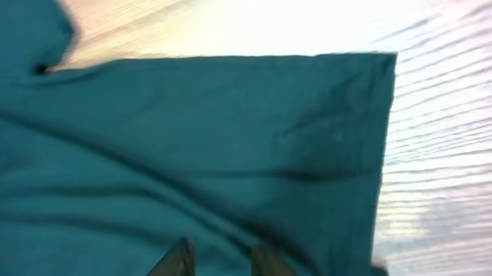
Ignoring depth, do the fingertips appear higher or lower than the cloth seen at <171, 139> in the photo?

Lower

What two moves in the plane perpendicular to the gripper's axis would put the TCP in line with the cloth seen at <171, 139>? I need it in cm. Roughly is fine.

Left: 6 cm, down: 5 cm

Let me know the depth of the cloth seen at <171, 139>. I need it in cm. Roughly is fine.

32 cm

